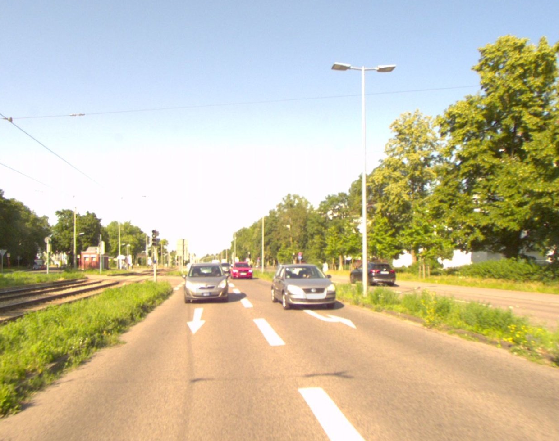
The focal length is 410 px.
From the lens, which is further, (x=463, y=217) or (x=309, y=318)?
(x=463, y=217)

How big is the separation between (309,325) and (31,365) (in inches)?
270

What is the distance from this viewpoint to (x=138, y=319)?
1061 centimetres

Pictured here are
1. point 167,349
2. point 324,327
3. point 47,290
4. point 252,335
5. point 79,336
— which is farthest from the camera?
point 47,290

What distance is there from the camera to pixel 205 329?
9871mm

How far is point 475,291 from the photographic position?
22.5 m

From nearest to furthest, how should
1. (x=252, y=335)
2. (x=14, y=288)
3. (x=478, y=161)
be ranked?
(x=252, y=335), (x=14, y=288), (x=478, y=161)

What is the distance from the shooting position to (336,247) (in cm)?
5698

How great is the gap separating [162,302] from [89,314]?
6194 millimetres

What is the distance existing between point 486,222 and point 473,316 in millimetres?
26609

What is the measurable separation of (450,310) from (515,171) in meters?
26.2

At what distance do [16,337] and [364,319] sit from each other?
333 inches

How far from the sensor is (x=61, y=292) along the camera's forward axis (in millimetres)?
20331

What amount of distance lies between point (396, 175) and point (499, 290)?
22.6 m

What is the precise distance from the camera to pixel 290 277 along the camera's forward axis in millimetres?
16134

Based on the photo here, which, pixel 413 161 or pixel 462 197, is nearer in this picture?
pixel 462 197

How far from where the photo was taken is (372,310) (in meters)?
12.5

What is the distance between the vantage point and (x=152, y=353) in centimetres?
725

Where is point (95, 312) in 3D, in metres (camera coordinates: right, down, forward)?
(-4.97, 2.49, 10.30)

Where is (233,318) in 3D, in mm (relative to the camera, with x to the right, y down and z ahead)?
(-1405, 2911, 11739)

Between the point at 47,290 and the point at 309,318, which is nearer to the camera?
the point at 309,318

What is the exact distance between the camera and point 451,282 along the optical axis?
2825cm

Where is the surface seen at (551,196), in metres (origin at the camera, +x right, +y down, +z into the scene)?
(13.86, -1.02, 23.53)
